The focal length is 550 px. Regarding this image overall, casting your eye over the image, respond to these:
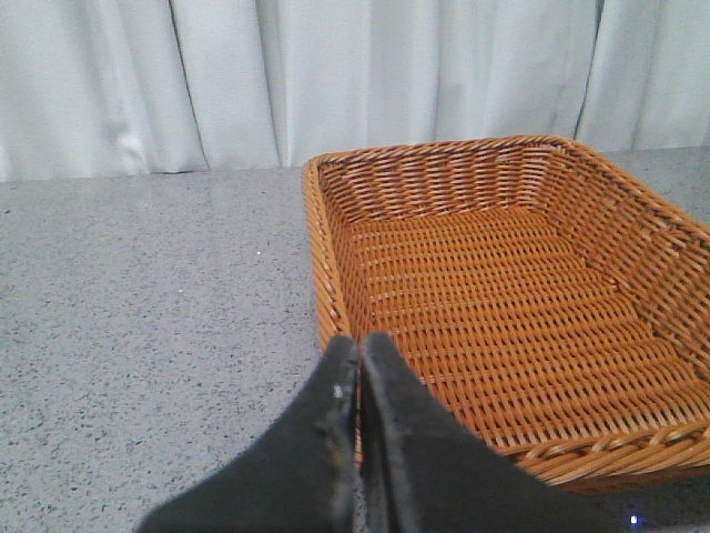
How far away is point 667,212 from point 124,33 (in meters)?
0.486

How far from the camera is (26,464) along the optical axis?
276 millimetres

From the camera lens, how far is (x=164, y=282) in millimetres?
419

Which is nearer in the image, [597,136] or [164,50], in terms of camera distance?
[164,50]

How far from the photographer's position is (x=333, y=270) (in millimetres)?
304

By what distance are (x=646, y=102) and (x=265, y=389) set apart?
1.845ft

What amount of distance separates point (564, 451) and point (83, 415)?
24.9 centimetres

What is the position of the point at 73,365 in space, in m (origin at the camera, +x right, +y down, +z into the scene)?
(-0.174, 0.075, 0.340)

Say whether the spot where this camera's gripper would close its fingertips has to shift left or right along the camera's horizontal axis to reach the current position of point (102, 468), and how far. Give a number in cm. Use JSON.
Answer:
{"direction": "left", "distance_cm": 12.5}

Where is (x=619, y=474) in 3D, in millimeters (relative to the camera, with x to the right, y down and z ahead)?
(91, 80, 191)

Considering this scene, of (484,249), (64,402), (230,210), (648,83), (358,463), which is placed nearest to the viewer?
(358,463)

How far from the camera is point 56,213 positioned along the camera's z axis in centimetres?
53.0

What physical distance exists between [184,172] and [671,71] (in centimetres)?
56.0

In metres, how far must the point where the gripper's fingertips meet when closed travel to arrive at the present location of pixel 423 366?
0.204

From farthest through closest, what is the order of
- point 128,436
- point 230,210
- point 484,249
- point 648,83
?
point 648,83 → point 230,210 → point 484,249 → point 128,436

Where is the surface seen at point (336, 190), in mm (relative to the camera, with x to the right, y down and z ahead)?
(-16, -45, 458)

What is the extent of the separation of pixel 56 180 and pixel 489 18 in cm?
49.3

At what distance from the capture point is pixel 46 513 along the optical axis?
0.827 ft

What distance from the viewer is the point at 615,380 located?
29.9 cm

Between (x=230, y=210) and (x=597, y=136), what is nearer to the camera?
(x=230, y=210)

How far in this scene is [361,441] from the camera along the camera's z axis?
99 millimetres

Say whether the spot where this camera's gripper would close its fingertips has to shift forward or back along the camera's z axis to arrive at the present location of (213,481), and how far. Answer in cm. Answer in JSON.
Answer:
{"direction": "back", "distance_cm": 5.7}

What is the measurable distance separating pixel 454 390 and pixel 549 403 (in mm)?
49

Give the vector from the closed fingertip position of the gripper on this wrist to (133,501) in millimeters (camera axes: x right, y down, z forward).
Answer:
(-103, 86, 140)

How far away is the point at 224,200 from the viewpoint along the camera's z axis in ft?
1.790

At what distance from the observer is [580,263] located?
405 millimetres

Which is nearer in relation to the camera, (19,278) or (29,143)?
(19,278)
